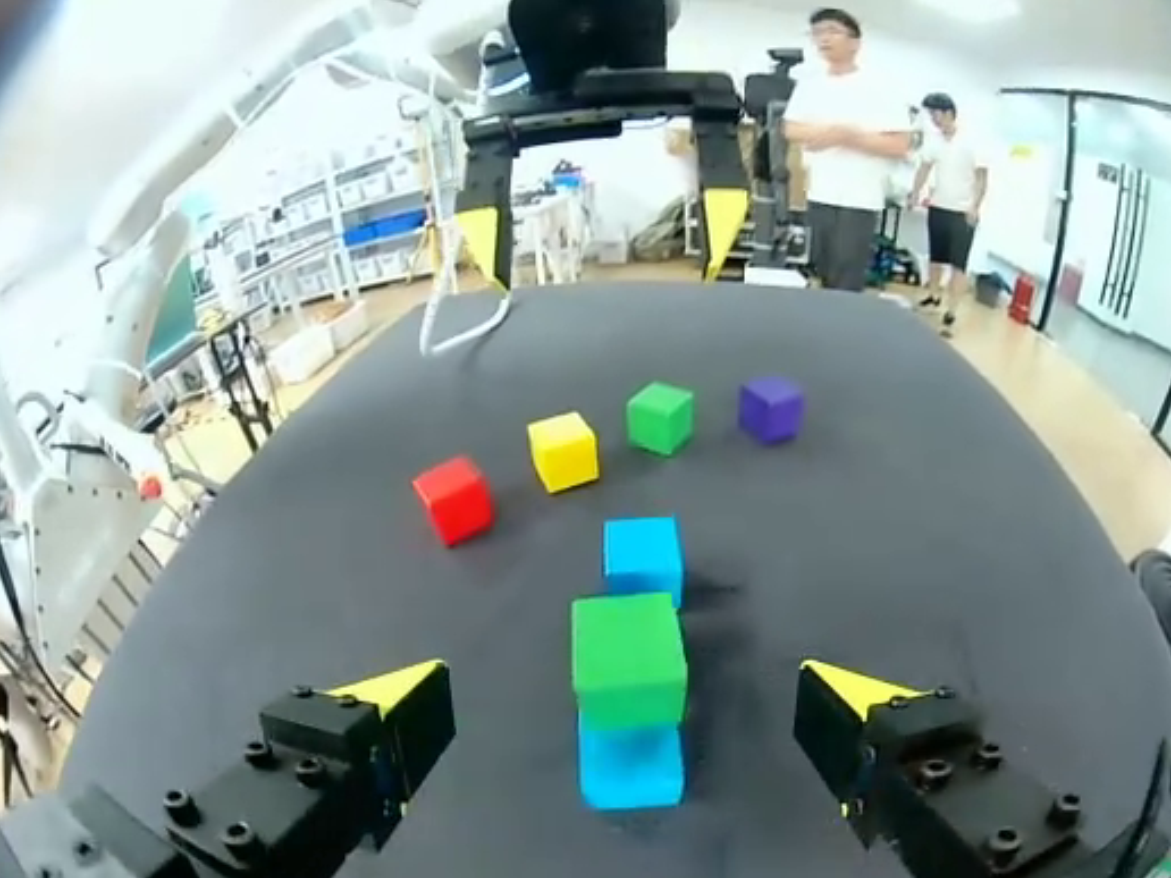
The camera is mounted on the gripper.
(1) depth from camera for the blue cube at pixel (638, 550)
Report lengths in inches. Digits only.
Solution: 7.6
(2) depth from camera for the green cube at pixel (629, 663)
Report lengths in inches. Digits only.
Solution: 4.8
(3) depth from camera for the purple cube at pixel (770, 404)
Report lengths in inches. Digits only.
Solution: 11.1
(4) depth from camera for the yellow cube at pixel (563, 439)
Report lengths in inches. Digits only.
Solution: 10.1
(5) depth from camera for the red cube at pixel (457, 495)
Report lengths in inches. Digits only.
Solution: 8.9
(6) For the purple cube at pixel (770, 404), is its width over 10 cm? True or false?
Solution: False.
